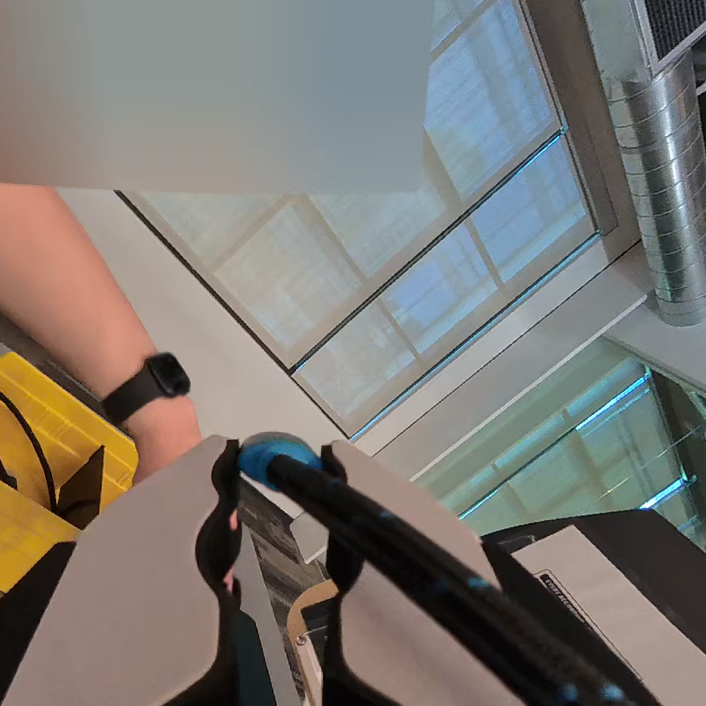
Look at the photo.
Does the spot at pixel column 195, row 225 fall at a range of less than 700 cm from the camera? Answer yes or no.
Answer:
yes
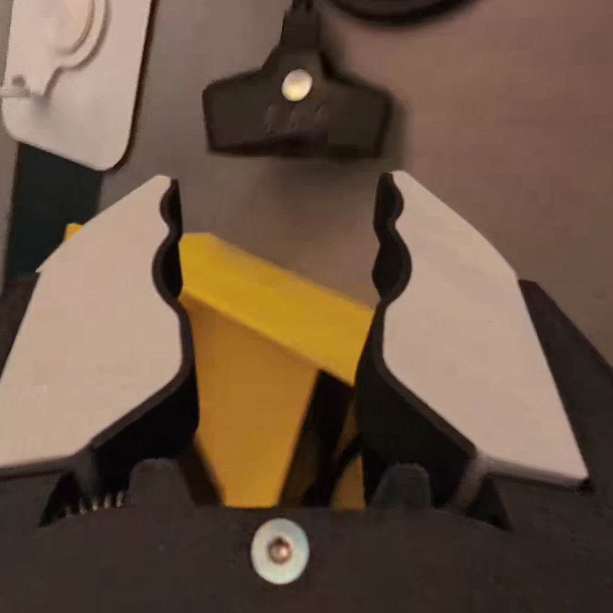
Does the spot at pixel column 434, row 98 fall at a range of less than 10 cm from the camera? Answer yes or no.
Answer:
no
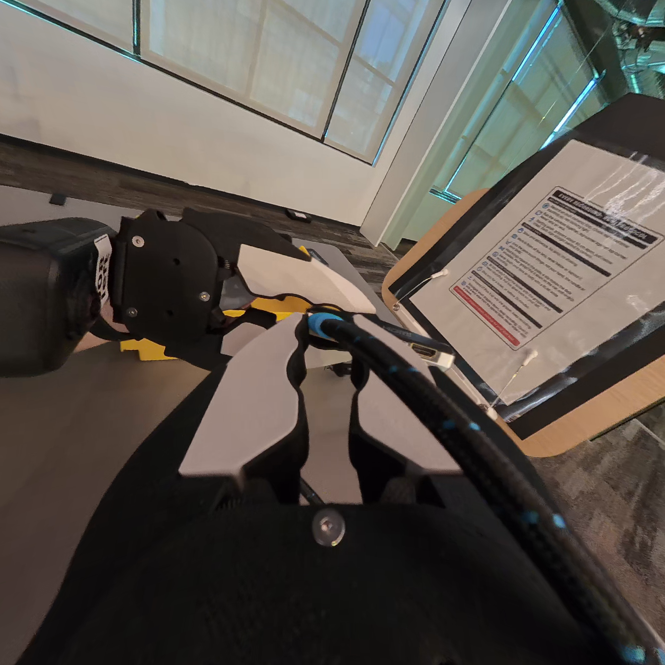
Does the spot at pixel column 404, row 424 fall at a range of less than 20 cm from the camera? Answer yes or no.
Answer:
yes
